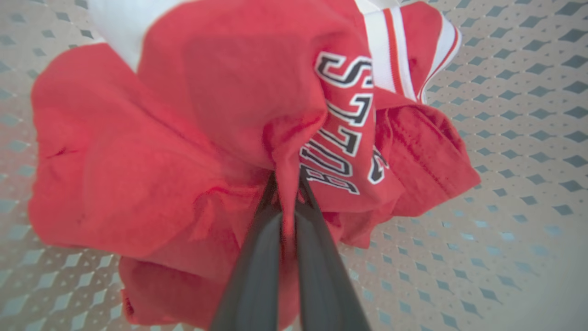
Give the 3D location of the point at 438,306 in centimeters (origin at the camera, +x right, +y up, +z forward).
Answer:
(7.6, -7.8, 11.4)

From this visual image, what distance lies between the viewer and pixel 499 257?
0.116 metres

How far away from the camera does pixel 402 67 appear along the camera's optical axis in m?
0.109

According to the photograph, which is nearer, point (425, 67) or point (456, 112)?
point (425, 67)

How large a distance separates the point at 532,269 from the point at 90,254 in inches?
9.05

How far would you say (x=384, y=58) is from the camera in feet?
0.354

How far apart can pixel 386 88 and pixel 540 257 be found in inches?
4.53

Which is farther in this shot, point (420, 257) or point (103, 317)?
point (420, 257)

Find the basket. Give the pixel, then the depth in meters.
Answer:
(515,92), 0.123 meters

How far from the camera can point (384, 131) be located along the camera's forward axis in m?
0.114

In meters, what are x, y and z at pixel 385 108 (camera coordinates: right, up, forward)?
(0.045, 0.024, 0.110)

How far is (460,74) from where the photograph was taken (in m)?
0.147

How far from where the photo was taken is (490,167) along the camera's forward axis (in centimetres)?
14.3

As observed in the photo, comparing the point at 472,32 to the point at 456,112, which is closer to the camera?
the point at 472,32

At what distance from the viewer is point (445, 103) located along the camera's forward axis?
161 mm

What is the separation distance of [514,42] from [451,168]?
0.079 meters

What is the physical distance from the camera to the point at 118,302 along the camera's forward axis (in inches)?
4.73

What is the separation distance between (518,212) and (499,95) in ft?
0.229
